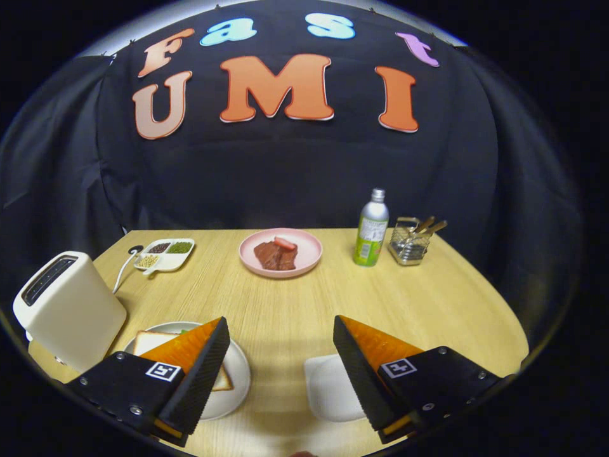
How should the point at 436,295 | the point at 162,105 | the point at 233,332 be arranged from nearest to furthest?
1. the point at 233,332
2. the point at 436,295
3. the point at 162,105

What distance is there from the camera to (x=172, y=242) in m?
0.524

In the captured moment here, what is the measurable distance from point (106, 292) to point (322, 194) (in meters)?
0.680

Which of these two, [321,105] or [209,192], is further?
[209,192]

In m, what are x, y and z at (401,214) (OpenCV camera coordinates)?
(0.370, -0.064, 0.733)

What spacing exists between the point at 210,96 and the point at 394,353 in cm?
81.2

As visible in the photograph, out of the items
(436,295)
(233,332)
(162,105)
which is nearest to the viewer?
(233,332)

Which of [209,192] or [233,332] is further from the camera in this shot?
[209,192]

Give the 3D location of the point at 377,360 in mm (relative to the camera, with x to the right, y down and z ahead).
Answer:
(39, 74, 79)

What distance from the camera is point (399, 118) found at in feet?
1.814

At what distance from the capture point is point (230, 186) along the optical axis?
0.700 metres

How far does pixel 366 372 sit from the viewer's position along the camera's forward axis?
71 millimetres

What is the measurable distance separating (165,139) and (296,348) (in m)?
0.861

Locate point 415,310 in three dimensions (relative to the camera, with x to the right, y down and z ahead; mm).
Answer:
(215, 171, 326)

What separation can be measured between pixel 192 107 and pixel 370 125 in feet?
2.001

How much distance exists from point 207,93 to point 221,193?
43.7cm

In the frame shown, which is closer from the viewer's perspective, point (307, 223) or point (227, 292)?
point (227, 292)

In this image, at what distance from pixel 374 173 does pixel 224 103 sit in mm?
571

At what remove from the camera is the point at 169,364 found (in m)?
0.063

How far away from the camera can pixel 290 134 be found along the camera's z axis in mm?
605

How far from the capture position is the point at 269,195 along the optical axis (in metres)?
0.714

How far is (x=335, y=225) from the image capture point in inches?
29.96

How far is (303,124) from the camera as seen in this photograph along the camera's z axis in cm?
58.6
